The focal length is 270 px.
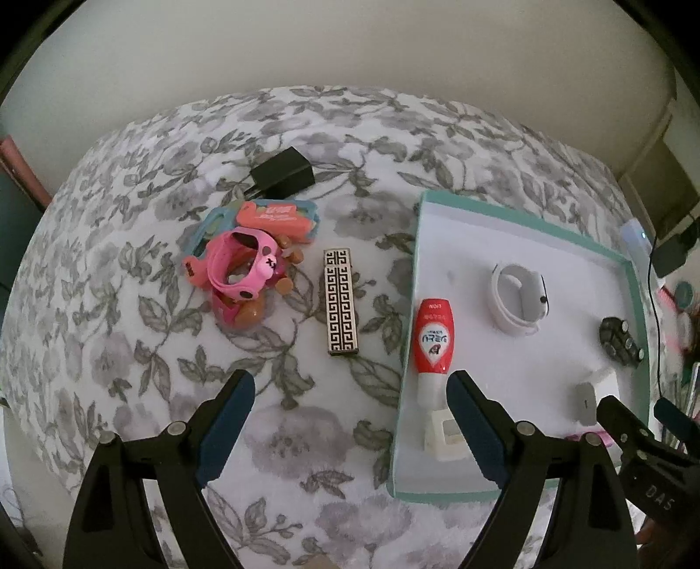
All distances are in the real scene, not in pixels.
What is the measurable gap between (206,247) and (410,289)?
18.1cm

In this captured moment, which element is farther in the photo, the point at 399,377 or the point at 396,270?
the point at 396,270

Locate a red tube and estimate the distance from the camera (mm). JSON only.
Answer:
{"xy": [433, 337], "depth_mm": 174}

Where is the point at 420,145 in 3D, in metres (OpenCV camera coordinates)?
(0.087, -0.187, 0.280)

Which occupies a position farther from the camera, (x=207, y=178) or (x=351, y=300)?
(x=207, y=178)

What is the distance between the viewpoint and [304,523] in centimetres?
14.5

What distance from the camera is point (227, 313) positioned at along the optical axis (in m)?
0.173

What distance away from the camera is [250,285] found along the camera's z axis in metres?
0.158

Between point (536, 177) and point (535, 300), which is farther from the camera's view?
point (536, 177)

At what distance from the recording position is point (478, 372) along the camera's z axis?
183 millimetres

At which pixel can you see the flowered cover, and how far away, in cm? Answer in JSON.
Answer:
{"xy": [306, 416], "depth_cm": 17.7}

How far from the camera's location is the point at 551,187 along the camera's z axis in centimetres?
24.7

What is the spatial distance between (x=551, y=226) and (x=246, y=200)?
299 mm

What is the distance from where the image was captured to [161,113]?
37.4 cm

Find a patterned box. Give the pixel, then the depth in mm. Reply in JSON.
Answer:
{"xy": [342, 302], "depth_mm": 193}

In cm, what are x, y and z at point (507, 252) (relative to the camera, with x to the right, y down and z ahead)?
(15.1, -4.5, 22.1)

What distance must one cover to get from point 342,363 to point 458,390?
0.349ft

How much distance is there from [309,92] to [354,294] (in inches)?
14.25

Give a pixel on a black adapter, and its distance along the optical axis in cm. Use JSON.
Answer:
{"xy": [285, 173], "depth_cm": 22.7}

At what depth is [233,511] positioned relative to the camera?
145mm

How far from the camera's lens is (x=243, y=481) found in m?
0.157
